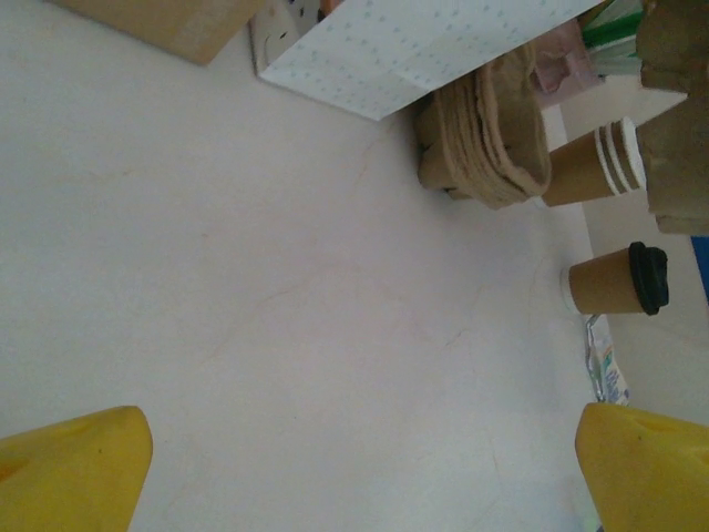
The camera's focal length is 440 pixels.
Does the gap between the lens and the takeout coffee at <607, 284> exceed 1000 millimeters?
no

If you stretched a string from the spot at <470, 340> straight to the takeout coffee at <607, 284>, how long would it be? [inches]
10.2 inches

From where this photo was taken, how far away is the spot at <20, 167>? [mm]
161 millimeters

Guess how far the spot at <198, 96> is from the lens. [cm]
22.5 centimeters

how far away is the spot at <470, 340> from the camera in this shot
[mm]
367 millimeters

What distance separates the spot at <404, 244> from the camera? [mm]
328 millimeters

